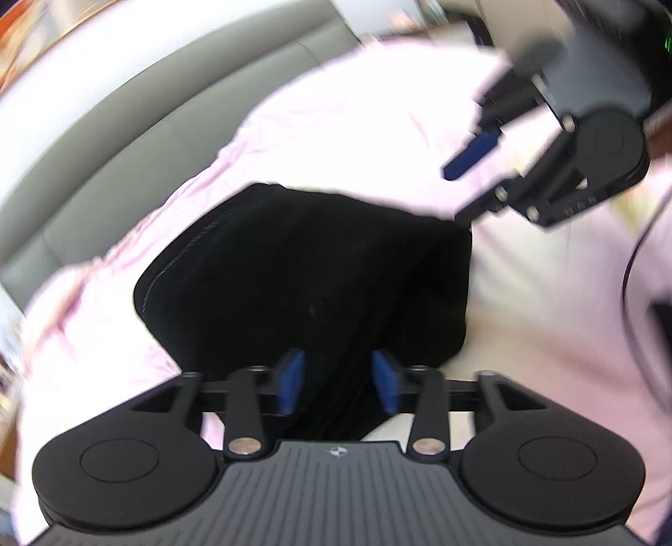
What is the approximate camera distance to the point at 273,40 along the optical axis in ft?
3.381

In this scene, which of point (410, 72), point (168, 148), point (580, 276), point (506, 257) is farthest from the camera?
point (168, 148)

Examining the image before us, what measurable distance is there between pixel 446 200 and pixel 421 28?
1.371 metres

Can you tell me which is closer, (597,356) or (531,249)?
(597,356)

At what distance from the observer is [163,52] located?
0.905m

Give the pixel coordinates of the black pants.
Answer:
[303,277]

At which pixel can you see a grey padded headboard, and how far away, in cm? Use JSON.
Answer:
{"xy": [126, 139], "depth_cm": 89.3}

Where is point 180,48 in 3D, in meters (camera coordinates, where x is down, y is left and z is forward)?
(-0.995, 0.668, 0.923)

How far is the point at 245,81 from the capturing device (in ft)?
3.382

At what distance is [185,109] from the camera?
0.964 meters

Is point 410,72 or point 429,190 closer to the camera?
point 429,190

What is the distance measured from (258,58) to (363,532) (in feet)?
4.704

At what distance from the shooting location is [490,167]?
1.147 ft

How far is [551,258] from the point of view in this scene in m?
0.238

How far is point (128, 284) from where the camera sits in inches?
24.44

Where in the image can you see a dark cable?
(625, 285)

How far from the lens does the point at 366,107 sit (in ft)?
2.383

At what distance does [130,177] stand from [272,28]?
863 mm

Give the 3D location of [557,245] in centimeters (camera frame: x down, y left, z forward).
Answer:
(-3.5, -20.9, 24.2)

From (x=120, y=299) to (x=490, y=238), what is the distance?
2.344 feet

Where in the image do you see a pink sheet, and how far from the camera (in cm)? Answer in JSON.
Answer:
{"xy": [357, 126], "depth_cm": 68.4}
